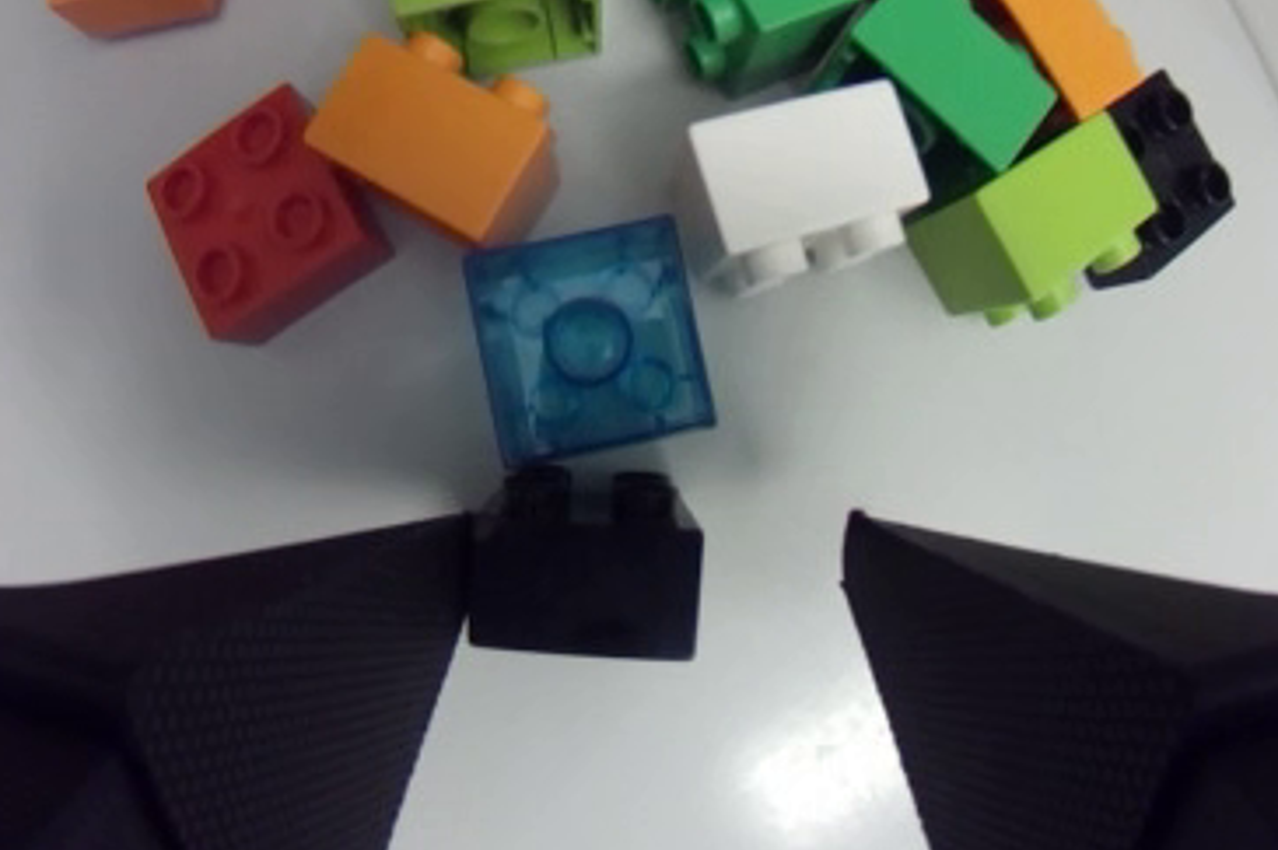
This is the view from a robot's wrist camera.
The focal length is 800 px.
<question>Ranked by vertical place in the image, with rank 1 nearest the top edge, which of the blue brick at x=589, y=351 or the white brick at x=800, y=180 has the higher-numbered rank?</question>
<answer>the blue brick</answer>
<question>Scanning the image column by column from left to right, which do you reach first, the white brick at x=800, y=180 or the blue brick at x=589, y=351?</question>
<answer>the blue brick</answer>
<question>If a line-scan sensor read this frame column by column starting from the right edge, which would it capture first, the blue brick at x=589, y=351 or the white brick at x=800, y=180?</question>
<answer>the white brick</answer>
